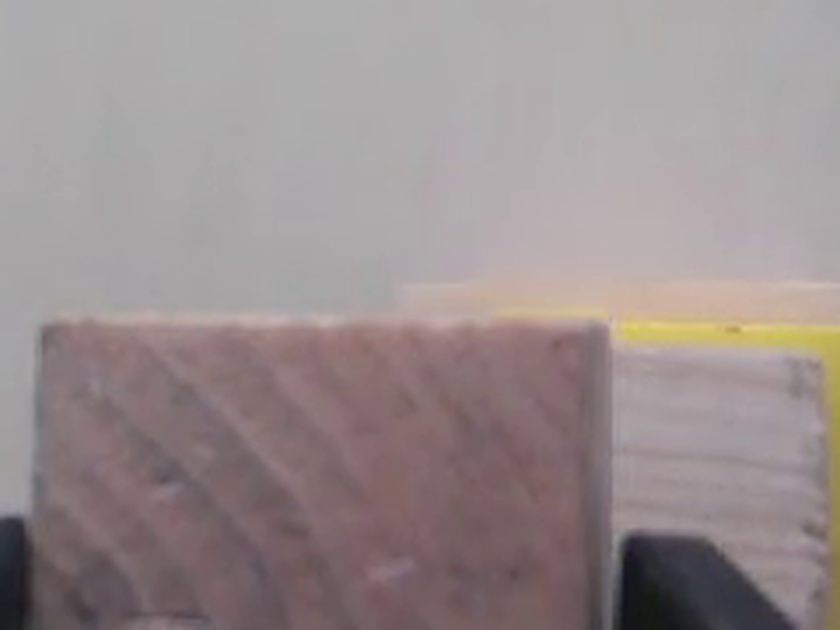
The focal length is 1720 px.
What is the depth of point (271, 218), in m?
0.388
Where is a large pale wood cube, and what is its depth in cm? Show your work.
Location: (316, 537)
Edge pixels: (34, 611), (594, 622)
Size in pixels = sqrt((594 - 34)^2 + (622 - 611)^2) = 560 px
Physical size: about 3.6 cm
Distance from the camera = focal length * physical size / size in pixels = 1720 * 3.6 / 560 = 11.1 cm
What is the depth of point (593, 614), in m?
0.107
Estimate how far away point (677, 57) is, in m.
0.373
